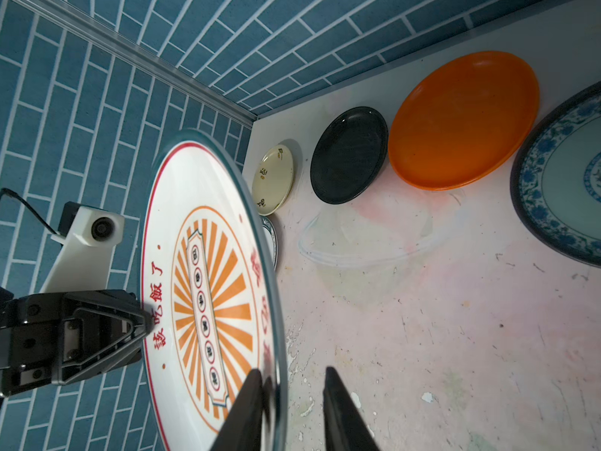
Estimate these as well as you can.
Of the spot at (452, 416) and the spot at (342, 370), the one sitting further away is the spot at (342, 370).
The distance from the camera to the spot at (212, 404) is 14.2 cm.
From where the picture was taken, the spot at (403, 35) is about 38.6 cm away.
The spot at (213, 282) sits 14.2 cm from the camera.
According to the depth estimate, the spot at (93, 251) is 20.4 cm from the camera.
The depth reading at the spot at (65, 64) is 50.7 cm.
